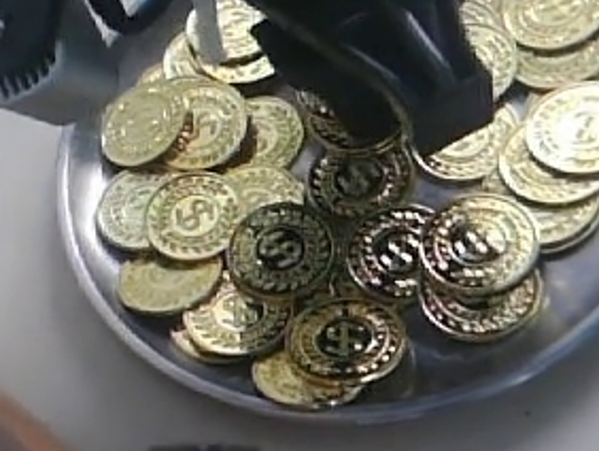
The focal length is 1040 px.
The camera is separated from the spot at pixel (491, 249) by 12 inches.
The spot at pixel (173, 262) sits 13 inches from the camera.
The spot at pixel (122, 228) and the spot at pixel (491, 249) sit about 5 inches from each other.
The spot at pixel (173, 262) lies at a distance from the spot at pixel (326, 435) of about 3 inches.
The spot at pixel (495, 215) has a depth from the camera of 12 inches.
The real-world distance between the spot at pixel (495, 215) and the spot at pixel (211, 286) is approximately 3 inches.
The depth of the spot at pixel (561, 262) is 12 inches.
